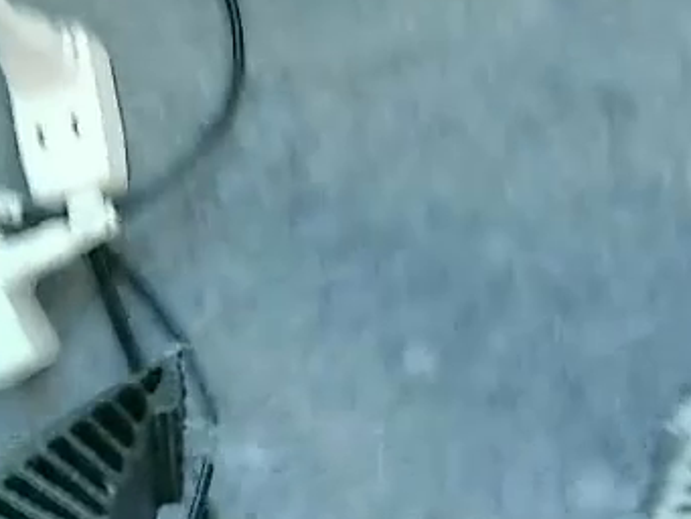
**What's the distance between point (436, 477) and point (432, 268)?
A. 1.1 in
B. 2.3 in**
B

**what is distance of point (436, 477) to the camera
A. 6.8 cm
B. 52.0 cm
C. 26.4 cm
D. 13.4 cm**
C

